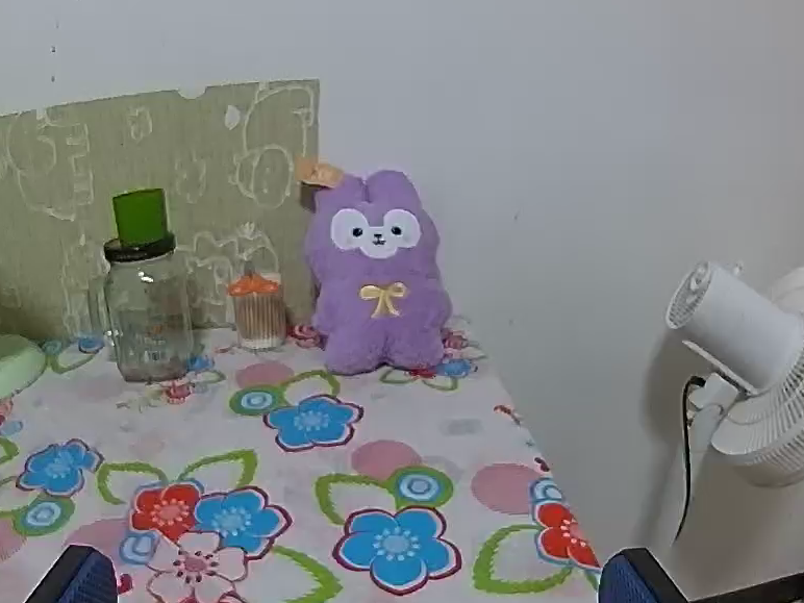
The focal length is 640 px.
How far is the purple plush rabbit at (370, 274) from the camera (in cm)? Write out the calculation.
Real size ≈ 12.8 cm
Edge pixels: (314, 282), (439, 266)
Apparent size = sqrt((439 - 314)^2 + (282 - 266)^2) = 126 px
Depth = focal length * real size / apparent size = 640 * 12.8 / 126 = 65.0 cm
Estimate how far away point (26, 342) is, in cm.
68.2
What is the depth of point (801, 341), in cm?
60.2
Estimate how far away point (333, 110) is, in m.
0.663
